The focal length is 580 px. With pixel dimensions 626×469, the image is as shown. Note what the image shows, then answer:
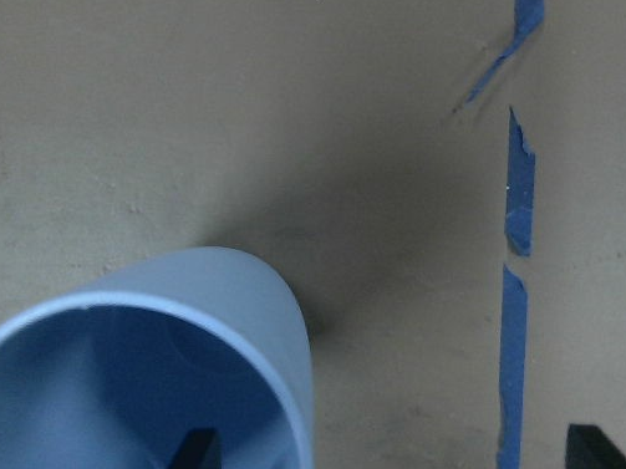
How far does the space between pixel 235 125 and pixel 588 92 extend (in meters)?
0.127

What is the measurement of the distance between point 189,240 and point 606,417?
0.177 meters

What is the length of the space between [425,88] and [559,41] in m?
0.050

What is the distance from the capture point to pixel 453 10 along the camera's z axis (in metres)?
0.197

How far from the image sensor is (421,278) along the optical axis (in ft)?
0.708

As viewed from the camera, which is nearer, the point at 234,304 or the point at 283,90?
the point at 234,304

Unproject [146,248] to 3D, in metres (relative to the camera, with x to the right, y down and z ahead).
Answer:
(-0.063, 0.005, 0.222)

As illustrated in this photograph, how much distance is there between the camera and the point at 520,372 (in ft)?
0.721

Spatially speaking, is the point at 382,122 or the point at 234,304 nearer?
the point at 234,304

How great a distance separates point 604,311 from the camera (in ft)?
0.699

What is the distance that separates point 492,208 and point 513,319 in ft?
0.144

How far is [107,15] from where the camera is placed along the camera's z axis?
0.678 ft

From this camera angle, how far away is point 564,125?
0.202 meters

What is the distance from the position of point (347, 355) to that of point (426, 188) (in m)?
0.071

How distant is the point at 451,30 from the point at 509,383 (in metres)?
0.135

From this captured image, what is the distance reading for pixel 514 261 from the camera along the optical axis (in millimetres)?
212

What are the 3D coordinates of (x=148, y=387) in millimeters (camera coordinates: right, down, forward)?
(-56, 53, 203)

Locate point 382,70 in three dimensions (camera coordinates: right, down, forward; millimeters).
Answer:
(25, -59, 203)

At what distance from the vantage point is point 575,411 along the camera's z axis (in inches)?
8.70

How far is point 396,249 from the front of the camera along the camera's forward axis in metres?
0.215
